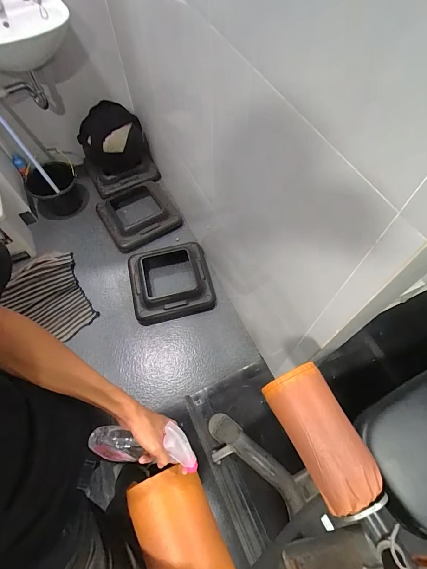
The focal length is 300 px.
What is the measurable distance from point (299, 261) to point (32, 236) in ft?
4.51

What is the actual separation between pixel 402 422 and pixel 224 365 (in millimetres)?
720

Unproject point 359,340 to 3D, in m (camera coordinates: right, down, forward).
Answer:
(0.637, 0.244, 1.329)

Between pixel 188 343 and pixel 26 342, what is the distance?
1.01 m

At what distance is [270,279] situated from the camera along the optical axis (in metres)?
1.38

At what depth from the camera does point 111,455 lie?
534 millimetres

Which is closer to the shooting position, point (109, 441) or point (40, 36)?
point (109, 441)

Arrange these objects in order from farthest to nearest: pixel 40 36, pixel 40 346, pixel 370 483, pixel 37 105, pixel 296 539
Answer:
pixel 37 105 > pixel 40 36 > pixel 296 539 > pixel 370 483 > pixel 40 346

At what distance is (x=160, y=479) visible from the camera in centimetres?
51.2

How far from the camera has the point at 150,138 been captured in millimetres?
1707

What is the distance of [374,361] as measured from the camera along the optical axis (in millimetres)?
1336

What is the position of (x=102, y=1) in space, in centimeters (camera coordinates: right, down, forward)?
(-44.0, -111.9, 120.4)

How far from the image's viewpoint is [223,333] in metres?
1.41

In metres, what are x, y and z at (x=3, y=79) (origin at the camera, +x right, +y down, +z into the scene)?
(-0.938, -0.915, 1.357)

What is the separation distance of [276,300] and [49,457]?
1.03 meters

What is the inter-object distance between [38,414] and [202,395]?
2.832ft

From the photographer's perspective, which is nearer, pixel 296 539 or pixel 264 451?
pixel 296 539

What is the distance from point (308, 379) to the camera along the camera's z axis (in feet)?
1.91

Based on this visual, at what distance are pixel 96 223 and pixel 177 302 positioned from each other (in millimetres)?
665

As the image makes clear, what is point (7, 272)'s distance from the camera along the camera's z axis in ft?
1.27

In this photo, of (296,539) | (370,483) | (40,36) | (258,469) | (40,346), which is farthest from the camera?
(40,36)

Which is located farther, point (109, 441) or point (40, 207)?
point (40, 207)

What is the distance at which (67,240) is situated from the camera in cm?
165.0
